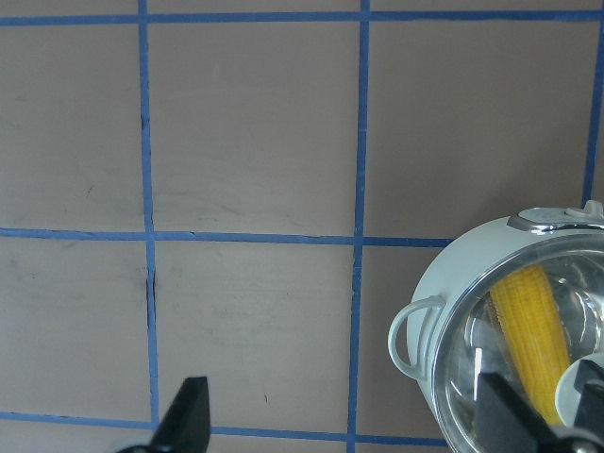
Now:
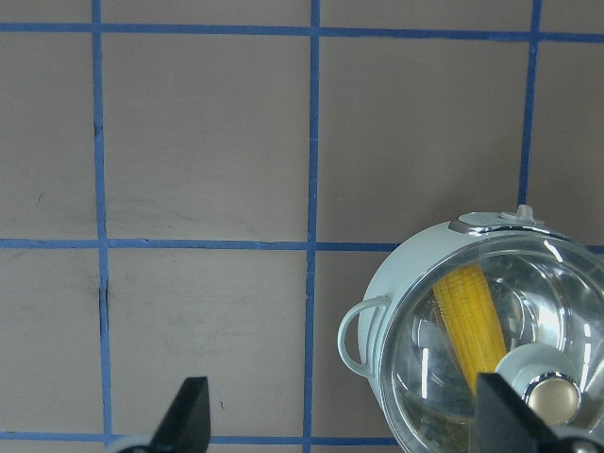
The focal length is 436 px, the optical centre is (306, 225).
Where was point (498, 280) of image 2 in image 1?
[560, 281]
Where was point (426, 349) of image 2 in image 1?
[478, 350]
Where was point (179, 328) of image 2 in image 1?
[224, 321]
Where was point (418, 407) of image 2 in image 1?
[471, 411]
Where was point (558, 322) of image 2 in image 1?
out of view
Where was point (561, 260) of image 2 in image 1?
out of view
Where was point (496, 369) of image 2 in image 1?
[563, 376]
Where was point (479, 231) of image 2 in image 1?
[543, 229]
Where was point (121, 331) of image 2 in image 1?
[167, 323]
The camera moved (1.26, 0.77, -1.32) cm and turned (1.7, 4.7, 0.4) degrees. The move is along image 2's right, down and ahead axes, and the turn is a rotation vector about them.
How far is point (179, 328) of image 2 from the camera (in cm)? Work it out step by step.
Same point in image 1: (224, 321)
Lens distortion: small
With the camera's turn undone = (224, 321) rotated by (-1.7, -4.7, -0.4) degrees = (186, 337)
Disparity in y = 337 − 328 = 9 px, too small to triangulate
Estimated depth ≈ 51.1 cm
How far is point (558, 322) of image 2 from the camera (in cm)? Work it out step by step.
Same point in image 1: out of view, so can't triangulate
Estimated depth ≈ 44.9 cm
